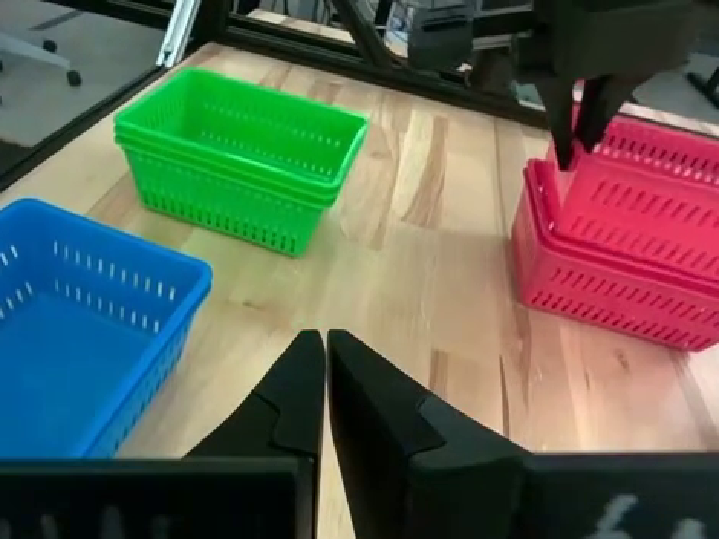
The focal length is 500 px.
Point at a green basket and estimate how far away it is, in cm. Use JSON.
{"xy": [254, 192], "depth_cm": 31.8}
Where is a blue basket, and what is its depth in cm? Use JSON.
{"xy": [3, 360], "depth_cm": 25.4}
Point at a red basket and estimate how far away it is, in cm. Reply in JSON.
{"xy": [588, 284], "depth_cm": 32.3}
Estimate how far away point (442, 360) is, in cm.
31.0
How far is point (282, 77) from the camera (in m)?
0.597
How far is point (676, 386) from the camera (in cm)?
32.1
